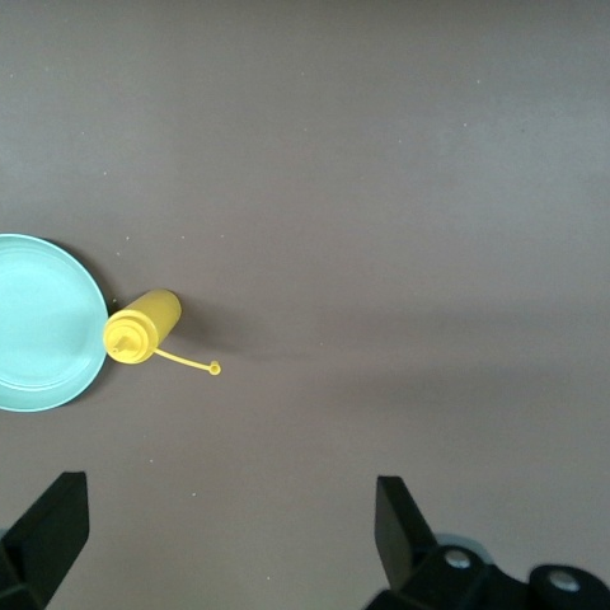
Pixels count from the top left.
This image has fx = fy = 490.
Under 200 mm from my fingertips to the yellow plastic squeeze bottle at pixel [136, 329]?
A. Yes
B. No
B
